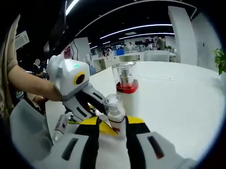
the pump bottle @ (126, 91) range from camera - 12.7 centimeters
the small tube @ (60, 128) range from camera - 16.5 centimeters
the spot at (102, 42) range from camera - 494.2 centimeters
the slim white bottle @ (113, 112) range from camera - 11.3 centimeters
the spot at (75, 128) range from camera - 19.5 centimeters
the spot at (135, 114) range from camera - 15.1 centimeters
